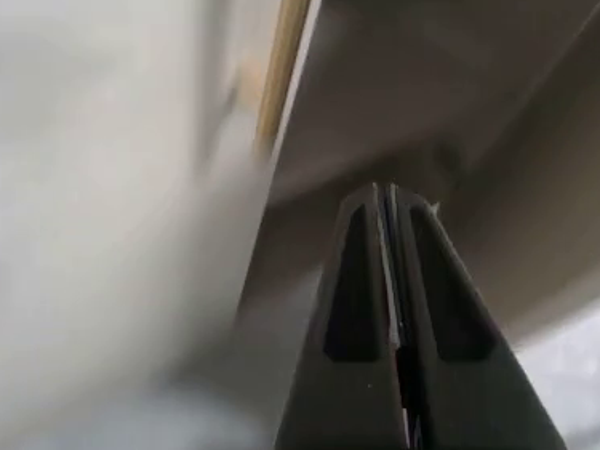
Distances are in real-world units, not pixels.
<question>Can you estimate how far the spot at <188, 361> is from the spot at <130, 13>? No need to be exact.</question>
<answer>Looks like 62 cm.</answer>
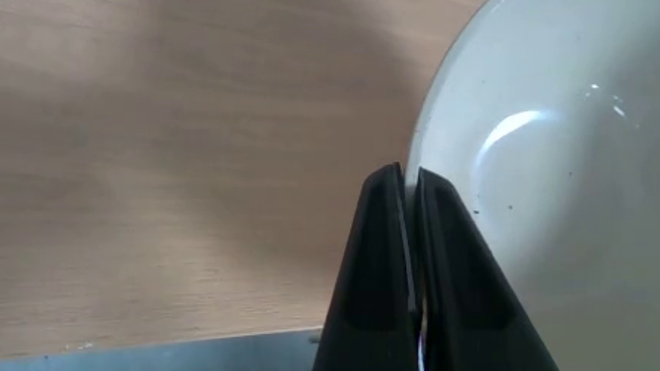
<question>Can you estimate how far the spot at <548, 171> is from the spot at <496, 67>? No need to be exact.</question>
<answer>Looks like 5 cm.</answer>
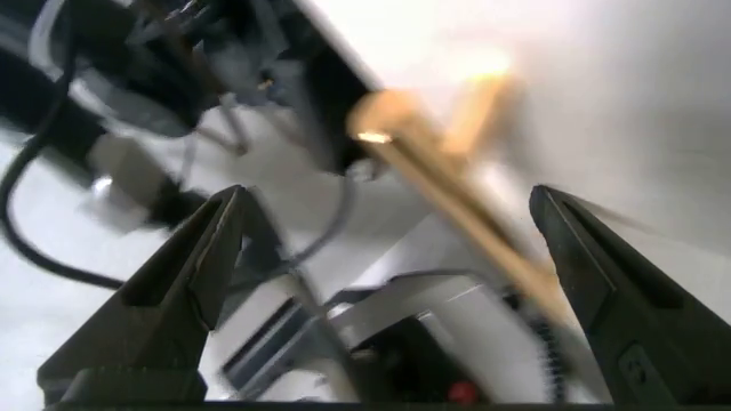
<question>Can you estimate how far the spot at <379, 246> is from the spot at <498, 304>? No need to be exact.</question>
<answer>Looks like 35 cm.</answer>
